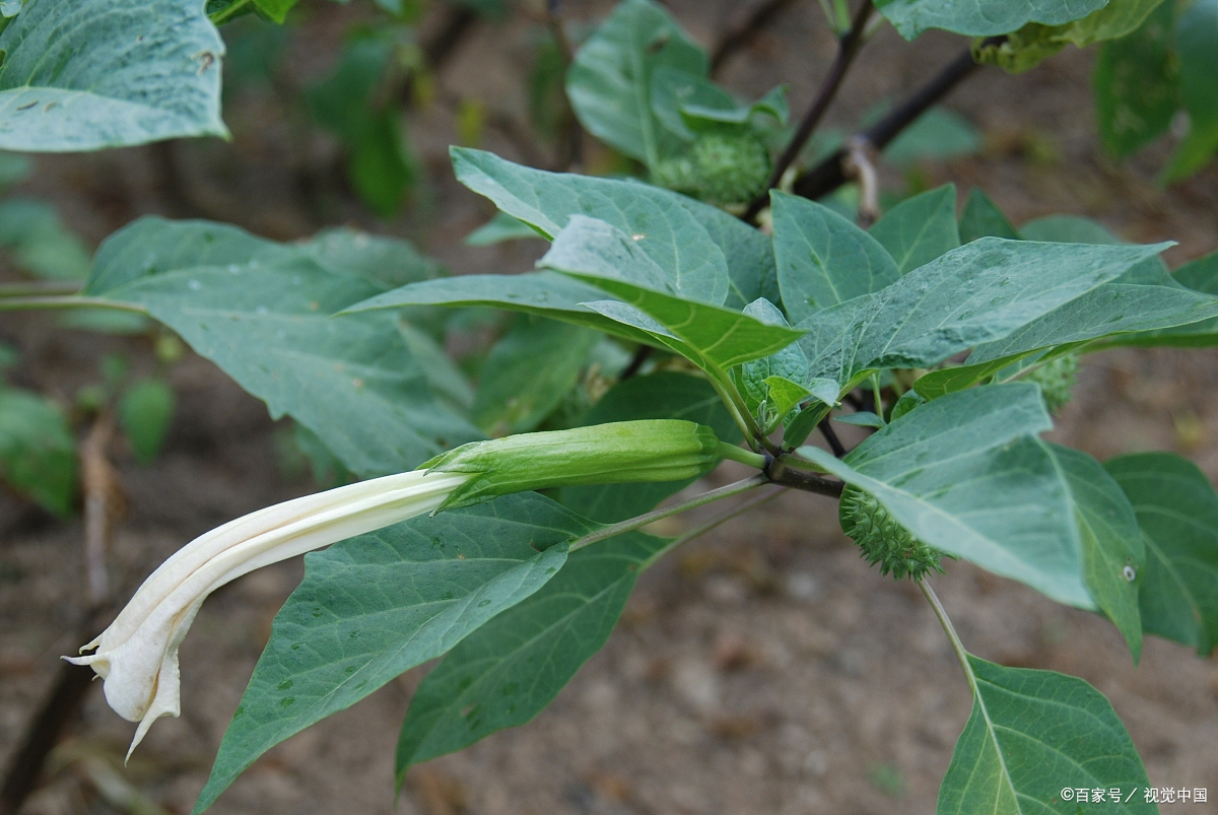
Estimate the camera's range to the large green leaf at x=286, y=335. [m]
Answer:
0.334
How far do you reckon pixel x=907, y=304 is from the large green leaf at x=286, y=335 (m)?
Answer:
0.177
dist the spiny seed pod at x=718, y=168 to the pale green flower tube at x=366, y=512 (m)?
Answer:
0.172
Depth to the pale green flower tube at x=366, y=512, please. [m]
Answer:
0.237
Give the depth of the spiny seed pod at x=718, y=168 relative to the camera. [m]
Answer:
0.357
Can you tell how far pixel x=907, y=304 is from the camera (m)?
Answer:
0.244
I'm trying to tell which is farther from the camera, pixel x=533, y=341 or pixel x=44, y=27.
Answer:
pixel x=533, y=341
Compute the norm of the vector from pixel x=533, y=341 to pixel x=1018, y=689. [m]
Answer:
0.176
